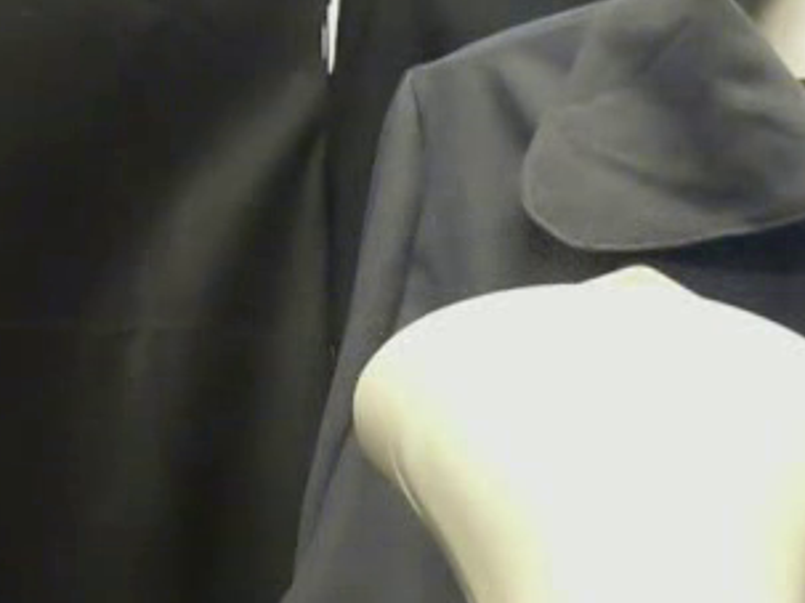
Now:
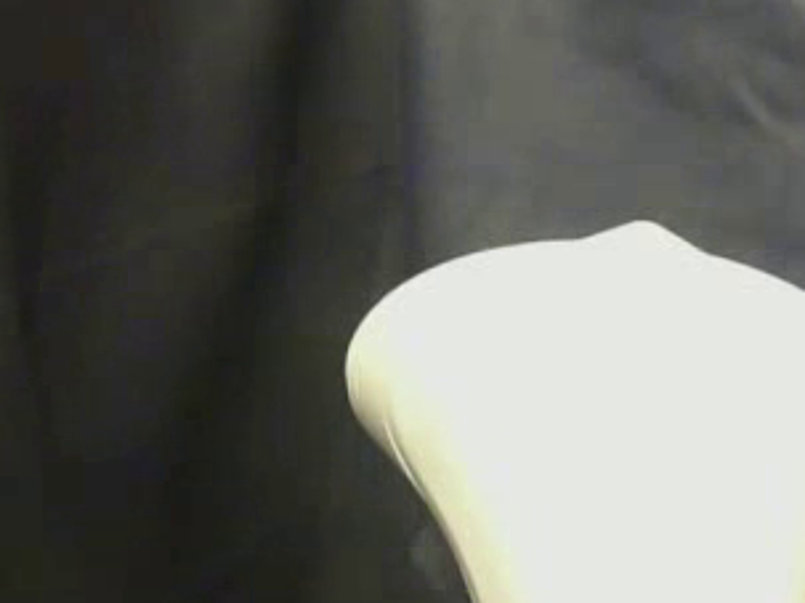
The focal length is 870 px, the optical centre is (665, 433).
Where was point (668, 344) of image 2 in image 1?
moved
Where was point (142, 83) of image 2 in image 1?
[44, 554]
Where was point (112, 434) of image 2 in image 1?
out of view
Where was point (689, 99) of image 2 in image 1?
out of view
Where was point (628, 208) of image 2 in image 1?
out of view
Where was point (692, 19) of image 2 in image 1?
out of view
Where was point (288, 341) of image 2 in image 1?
out of view
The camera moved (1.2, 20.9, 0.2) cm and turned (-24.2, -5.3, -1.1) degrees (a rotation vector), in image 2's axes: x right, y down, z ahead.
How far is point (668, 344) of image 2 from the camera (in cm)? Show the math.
Match in image 1: it moved, so can't triangulate
Depth ≈ 14.1 cm
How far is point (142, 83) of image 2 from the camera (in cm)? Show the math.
Match in image 1: (44, 554)
Lens distortion: too large to triangulate
Depth ≈ 62.1 cm
